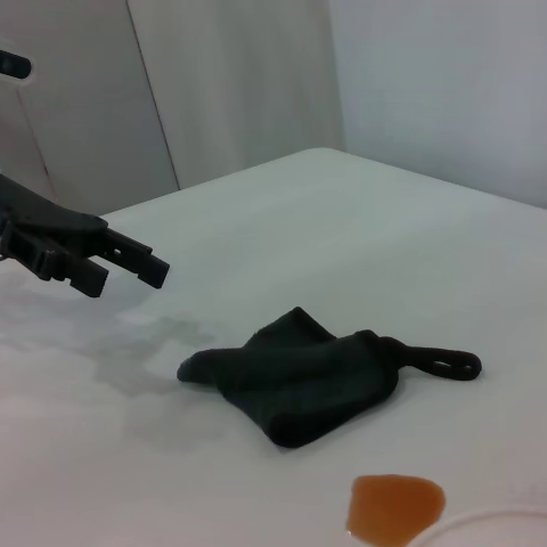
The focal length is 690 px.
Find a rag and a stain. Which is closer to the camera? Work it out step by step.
Rag: at (304, 377), depth ≈ 41.8 cm
Stain: at (396, 504), depth ≈ 33.3 cm
Comparison: 33.3 < 41.8
Answer: stain
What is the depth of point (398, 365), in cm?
41.9
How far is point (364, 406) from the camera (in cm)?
39.7
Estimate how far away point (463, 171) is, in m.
0.732
